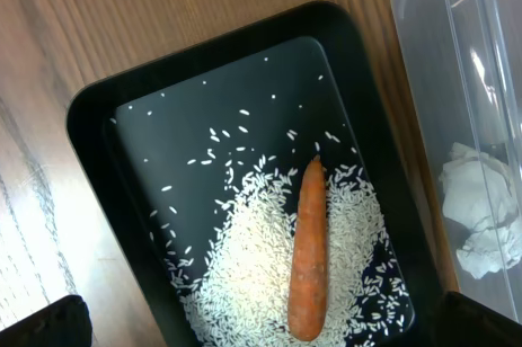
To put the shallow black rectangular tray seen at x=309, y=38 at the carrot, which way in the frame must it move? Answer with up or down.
Down.
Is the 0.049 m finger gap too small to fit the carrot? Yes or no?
No.
